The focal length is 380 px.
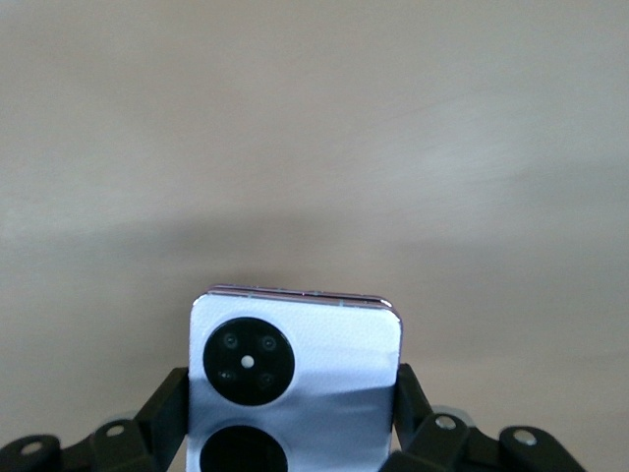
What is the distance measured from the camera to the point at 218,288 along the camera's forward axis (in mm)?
141

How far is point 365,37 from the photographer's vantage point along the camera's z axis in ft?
0.884

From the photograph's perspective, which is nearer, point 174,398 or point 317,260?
point 174,398

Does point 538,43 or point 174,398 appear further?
point 538,43

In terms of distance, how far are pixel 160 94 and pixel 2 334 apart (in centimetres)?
22.3

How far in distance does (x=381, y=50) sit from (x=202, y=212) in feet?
0.575

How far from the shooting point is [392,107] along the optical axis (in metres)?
0.274

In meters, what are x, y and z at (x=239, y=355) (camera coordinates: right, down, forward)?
(-0.027, 0.042, 0.134)

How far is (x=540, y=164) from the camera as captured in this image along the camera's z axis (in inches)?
10.84

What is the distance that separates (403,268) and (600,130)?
0.173m

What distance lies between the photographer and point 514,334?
28.8 centimetres

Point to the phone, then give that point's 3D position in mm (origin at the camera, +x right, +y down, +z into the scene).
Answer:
(296, 374), at (-7, 49, 136)

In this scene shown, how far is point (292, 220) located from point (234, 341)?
0.157m

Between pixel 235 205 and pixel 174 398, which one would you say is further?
pixel 235 205

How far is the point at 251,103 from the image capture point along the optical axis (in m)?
0.276

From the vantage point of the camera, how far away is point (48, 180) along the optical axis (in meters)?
0.283

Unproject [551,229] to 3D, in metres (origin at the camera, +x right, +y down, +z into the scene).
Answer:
(0.174, -0.006, 0.280)

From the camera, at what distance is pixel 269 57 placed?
0.893 ft
